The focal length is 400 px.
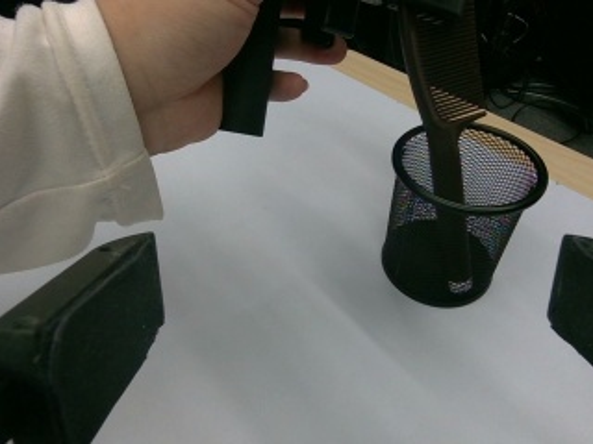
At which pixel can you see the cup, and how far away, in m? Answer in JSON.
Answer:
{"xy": [454, 222], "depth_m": 0.221}

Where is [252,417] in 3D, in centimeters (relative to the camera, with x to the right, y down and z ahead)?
(-2.5, 11.3, 23.4)

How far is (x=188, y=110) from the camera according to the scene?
0.175 meters

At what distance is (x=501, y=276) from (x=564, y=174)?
188 millimetres

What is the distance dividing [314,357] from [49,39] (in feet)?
0.696

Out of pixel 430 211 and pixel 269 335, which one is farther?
pixel 269 335

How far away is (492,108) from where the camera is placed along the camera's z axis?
64.51 inches

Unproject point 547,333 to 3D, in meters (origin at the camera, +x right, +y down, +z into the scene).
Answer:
(0.168, 0.075, 0.259)

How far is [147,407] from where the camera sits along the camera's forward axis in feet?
0.791

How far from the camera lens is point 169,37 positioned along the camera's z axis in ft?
0.514

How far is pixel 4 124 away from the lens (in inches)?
5.79

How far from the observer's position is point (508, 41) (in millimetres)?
1673

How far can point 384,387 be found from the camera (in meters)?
0.241

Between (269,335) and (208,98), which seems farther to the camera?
(269,335)

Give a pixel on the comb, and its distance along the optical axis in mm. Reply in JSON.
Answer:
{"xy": [441, 102], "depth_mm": 206}

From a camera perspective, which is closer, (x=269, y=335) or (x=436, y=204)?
(x=436, y=204)

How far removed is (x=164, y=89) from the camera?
16.7 centimetres

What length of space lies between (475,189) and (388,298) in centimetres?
9.7

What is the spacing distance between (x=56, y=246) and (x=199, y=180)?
0.219 metres
